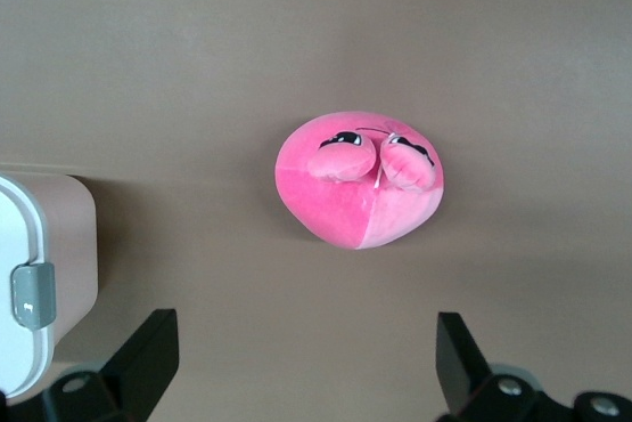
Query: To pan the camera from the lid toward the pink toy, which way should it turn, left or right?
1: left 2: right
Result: 2
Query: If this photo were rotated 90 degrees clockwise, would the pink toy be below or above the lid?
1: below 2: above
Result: 1
